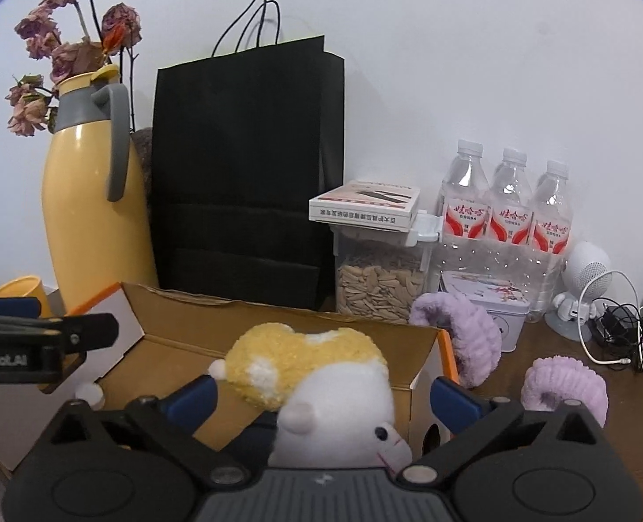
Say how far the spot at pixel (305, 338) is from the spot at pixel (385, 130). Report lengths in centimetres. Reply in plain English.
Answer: Around 33.2cm.
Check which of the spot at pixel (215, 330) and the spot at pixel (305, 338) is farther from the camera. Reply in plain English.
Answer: The spot at pixel (215, 330) is the farther one.
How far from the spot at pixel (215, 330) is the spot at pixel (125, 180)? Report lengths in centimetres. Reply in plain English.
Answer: Estimated: 18.4cm.
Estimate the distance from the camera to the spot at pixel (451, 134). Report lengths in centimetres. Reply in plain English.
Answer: Close to 39.5cm.
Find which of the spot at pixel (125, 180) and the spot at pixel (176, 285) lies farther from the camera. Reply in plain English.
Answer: The spot at pixel (176, 285) is further.
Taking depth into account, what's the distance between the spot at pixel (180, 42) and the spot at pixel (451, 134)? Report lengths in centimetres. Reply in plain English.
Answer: About 46.6cm.
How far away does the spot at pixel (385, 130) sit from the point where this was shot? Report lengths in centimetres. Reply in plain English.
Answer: Roughly 41.9cm.
